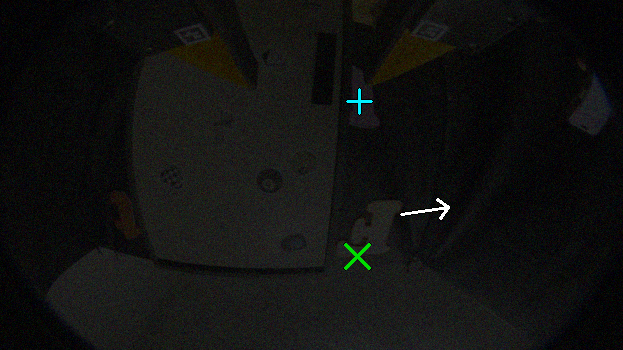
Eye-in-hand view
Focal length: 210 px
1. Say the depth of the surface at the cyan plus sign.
around 0.727 meters
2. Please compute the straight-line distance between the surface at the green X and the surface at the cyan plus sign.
around 0.779 meters
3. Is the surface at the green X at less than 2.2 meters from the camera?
yes
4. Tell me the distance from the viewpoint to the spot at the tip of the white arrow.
around 0.796 meters
